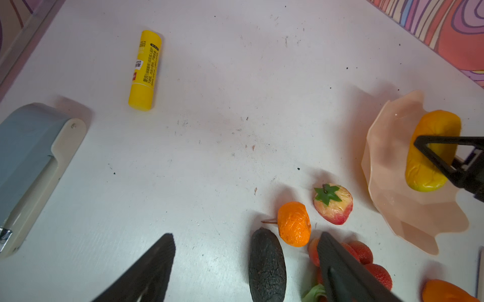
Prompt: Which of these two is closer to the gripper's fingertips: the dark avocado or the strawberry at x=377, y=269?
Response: dark avocado

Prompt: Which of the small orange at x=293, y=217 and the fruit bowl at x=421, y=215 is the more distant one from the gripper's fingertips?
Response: fruit bowl

